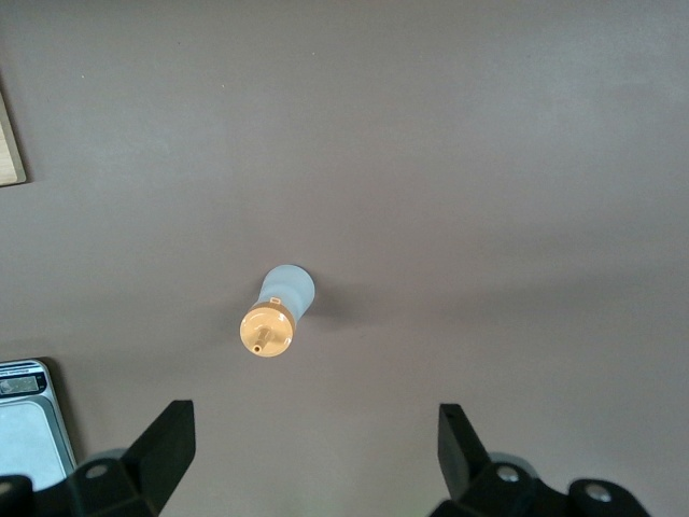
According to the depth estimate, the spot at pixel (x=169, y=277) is 57 centimetres from the camera.
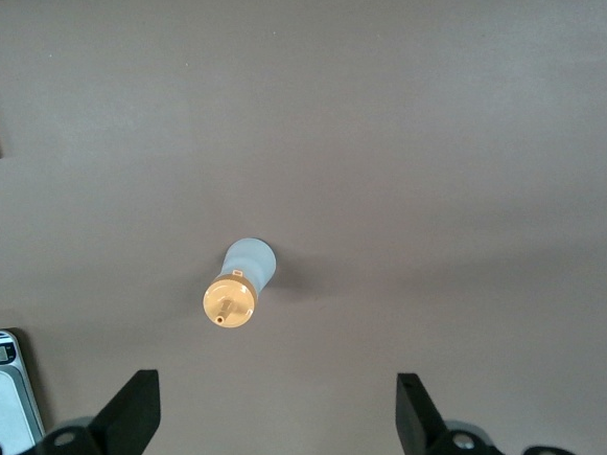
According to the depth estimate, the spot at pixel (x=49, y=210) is 56 centimetres from the camera.
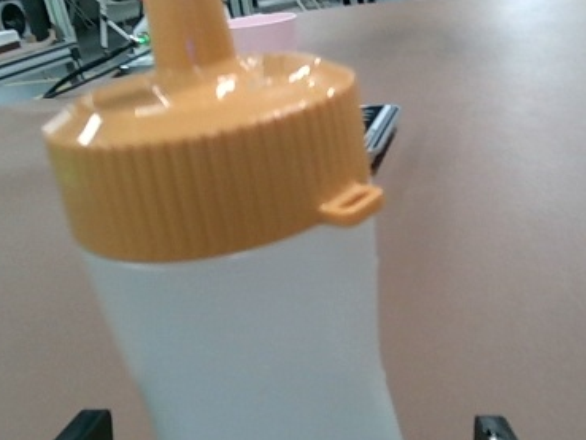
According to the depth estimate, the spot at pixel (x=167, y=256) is 8 centimetres from the camera.
